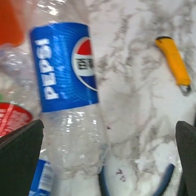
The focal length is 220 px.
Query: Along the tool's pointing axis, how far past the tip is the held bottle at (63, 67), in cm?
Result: About 6.6 cm
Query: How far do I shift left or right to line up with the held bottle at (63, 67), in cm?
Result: 4.2 cm left
